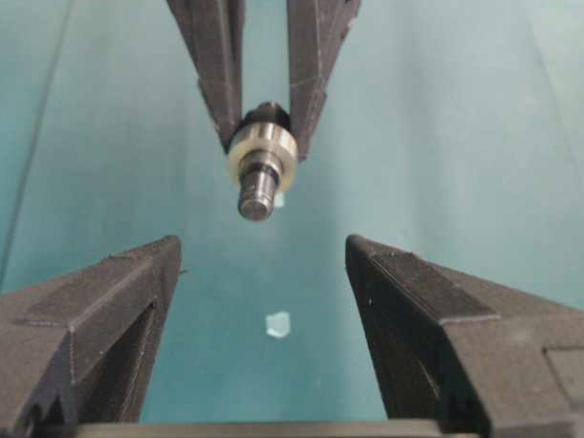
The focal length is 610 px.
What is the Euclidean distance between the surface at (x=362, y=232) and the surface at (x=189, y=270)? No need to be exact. Approx. 4 inches
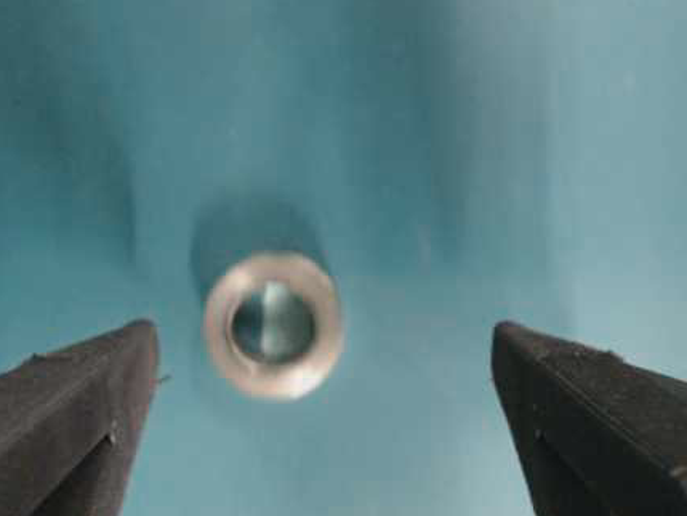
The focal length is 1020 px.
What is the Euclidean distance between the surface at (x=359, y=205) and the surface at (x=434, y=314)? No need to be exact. Approx. 1 inch
